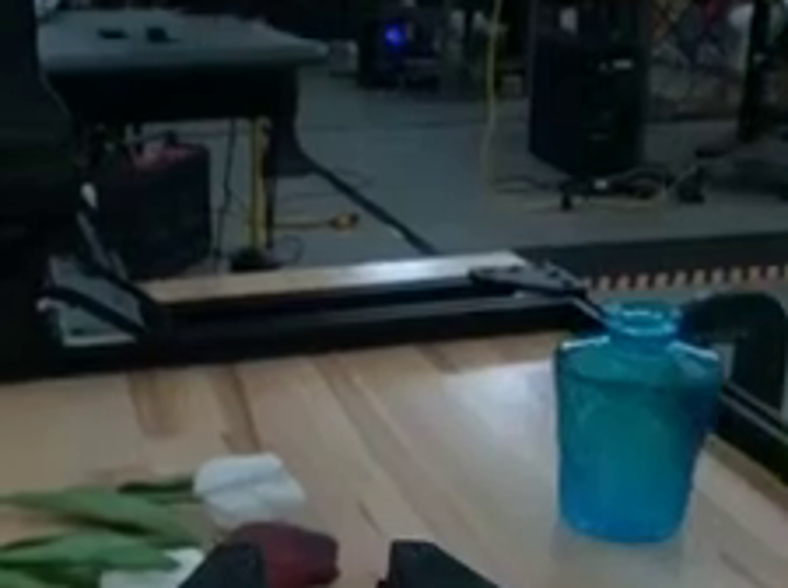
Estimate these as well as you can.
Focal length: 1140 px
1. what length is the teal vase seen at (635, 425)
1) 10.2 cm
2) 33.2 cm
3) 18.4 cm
1
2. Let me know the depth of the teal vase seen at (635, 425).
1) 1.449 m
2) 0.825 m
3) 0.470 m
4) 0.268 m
3
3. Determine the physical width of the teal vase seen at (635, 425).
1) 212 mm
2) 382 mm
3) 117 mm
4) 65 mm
4
